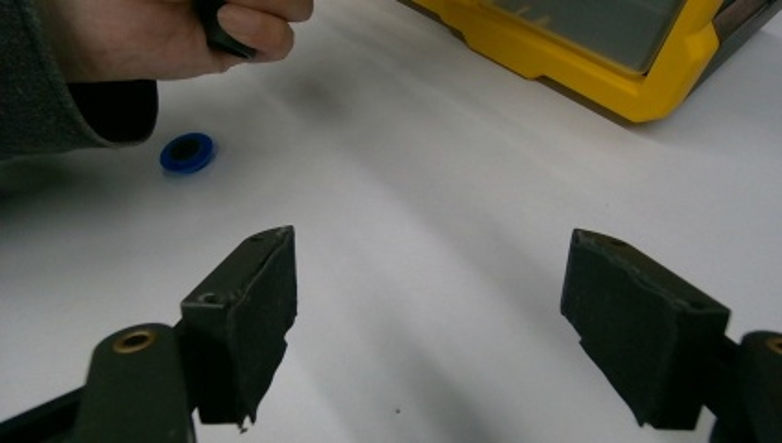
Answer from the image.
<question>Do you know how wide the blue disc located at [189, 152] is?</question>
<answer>Around 2.8 cm</answer>
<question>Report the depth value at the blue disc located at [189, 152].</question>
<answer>Around 22.5 cm</answer>
